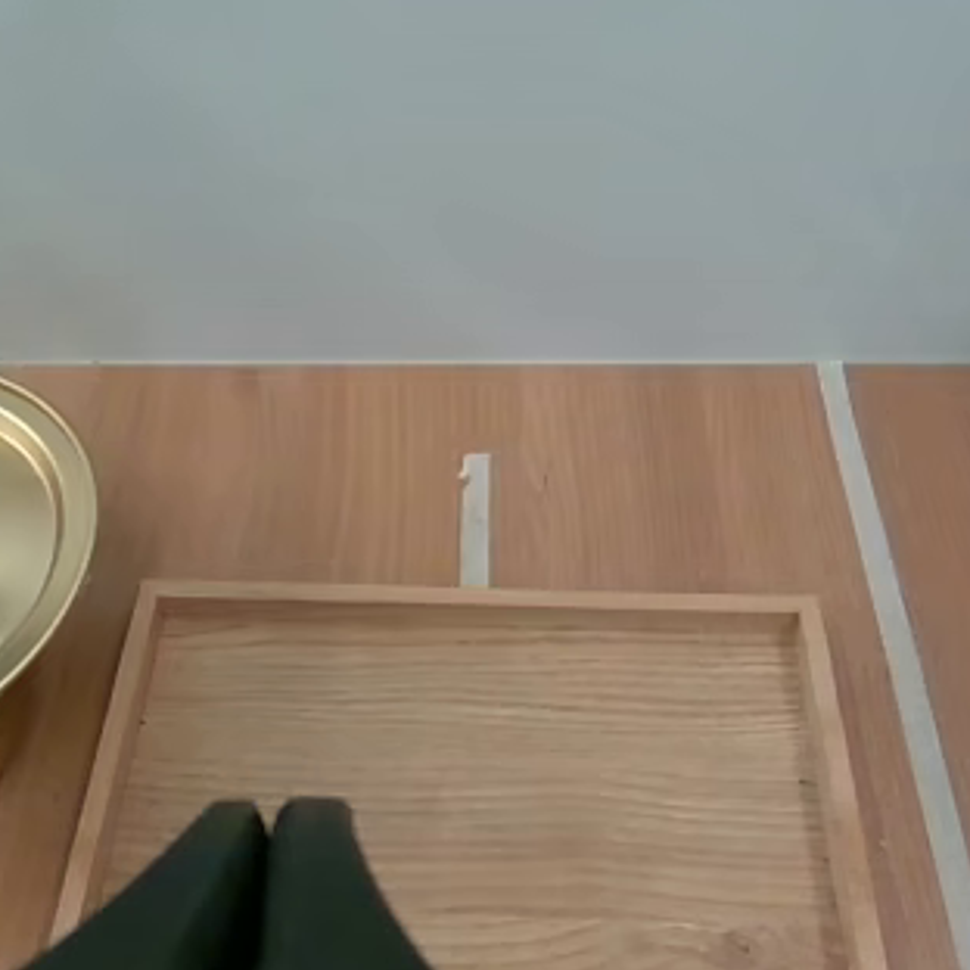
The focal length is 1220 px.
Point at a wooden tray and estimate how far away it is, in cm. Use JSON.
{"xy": [598, 788], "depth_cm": 42.4}
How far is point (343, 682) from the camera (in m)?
0.458
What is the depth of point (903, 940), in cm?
39.2
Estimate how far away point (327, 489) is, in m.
0.532
